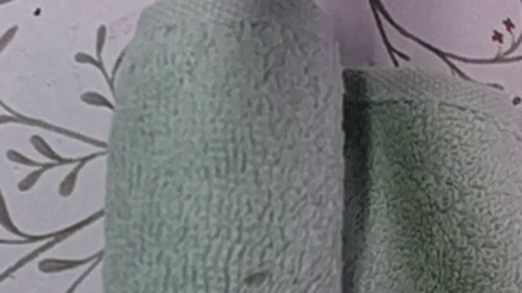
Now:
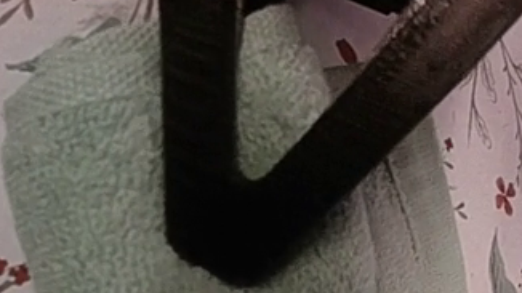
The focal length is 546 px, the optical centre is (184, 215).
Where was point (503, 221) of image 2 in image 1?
out of view
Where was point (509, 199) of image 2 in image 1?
out of view
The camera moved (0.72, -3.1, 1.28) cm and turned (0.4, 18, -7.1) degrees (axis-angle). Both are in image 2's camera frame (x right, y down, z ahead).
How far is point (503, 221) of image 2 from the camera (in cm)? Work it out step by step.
Same point in image 1: out of view, so can't triangulate
Estimated depth ≈ 15.8 cm
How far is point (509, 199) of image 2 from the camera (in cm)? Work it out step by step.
Same point in image 1: out of view, so can't triangulate
Estimated depth ≈ 16.1 cm
